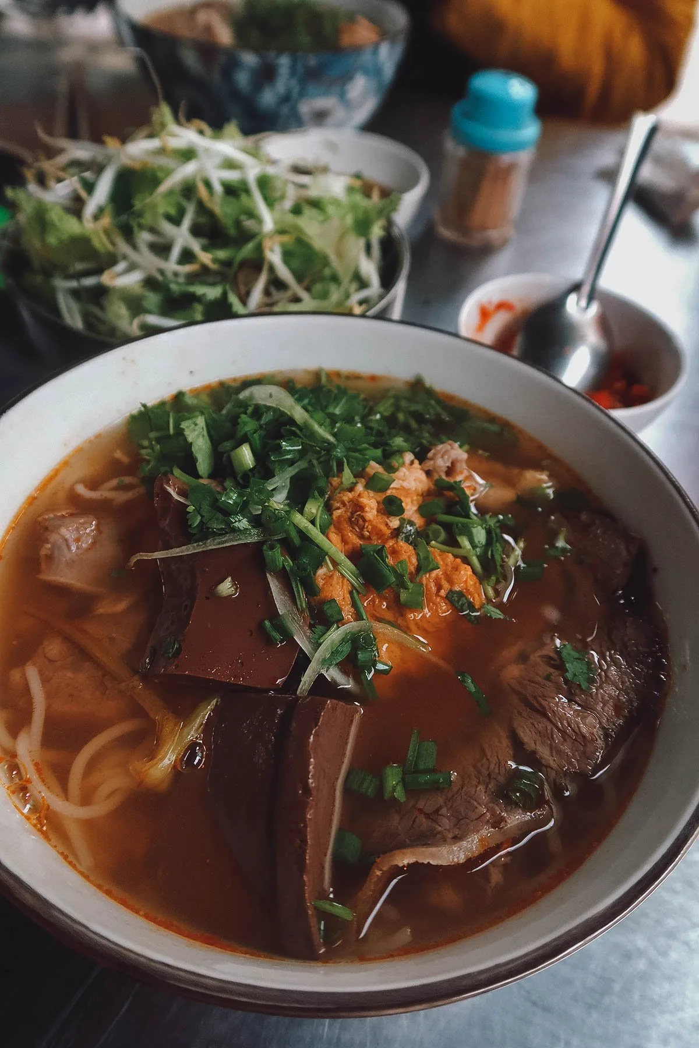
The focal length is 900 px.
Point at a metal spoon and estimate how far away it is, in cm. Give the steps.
Position in the image: (578, 308)
Edge pixels: (557, 377), (649, 113)
Size in the image = √((649 − 557)² + (377 − 113)²) = 280 px
True size ≈ 11.3 cm
Depth = focal length × true size / size in the image = 900 × 11.3 / 280 = 36.3 cm
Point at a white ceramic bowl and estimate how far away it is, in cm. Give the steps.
Position in the image: (625, 329)
Edge pixels: (478, 287), (685, 375)
Size in the image = √((685 − 478)² + (375 − 287)²) = 225 px
True size ≈ 9.1 cm
Depth = focal length × true size / size in the image = 900 × 9.1 / 225 = 36.4 cm
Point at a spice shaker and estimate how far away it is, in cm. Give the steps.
Position in the image: (487, 159)
Edge pixels: (469, 245), (506, 71)
Size in the image = √((506 − 469)² + (245 − 71)²) = 178 px
True size ≈ 8.4 cm
Depth = focal length × true size / size in the image = 900 × 8.4 / 178 = 42.5 cm
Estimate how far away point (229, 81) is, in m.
0.43
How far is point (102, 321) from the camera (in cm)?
34.9
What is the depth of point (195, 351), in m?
0.29
